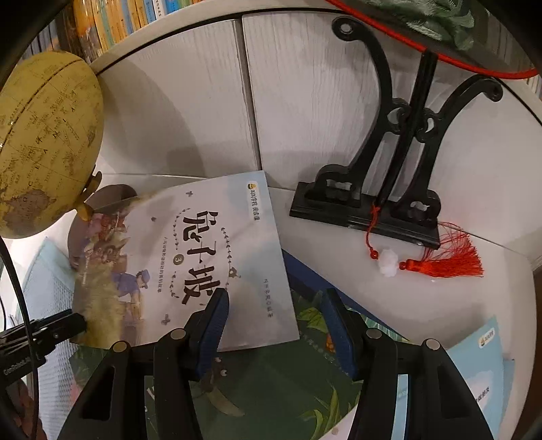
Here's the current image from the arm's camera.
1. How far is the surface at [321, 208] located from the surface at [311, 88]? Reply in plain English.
Somewhere around 4.2 in.
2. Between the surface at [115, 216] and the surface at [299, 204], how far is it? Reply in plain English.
Best guess: 8.2 in.
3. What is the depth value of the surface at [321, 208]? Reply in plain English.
Looks like 7.3 in.
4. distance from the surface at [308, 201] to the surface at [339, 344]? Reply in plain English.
Looks like 5.4 in.
